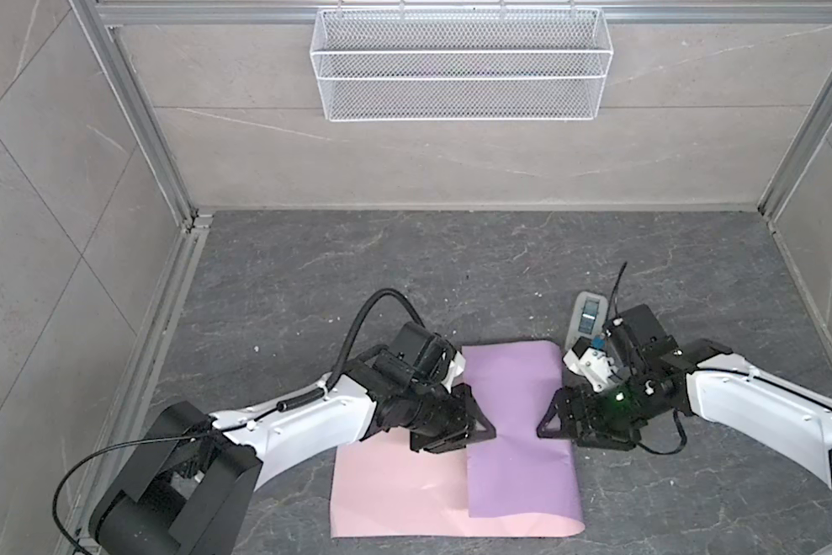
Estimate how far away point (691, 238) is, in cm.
118.9
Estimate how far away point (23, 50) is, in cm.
80.6
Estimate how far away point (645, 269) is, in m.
1.137
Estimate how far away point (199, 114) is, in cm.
110.1
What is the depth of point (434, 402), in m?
0.765
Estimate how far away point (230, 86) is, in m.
1.045
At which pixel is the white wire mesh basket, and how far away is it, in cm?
(364, 75), 95.2 cm
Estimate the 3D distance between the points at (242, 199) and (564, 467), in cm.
82.2
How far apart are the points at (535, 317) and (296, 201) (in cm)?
54.7
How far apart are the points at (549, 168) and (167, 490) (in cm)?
89.4
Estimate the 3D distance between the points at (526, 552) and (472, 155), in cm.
68.6
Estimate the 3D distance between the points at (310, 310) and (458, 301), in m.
0.260
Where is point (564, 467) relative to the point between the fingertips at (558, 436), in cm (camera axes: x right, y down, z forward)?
0.1, 3.2, -3.7
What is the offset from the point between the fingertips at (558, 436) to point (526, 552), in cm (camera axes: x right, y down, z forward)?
-5.0, 14.4, -3.9
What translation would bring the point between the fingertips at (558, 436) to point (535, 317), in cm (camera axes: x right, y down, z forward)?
-0.4, -15.1, 20.2
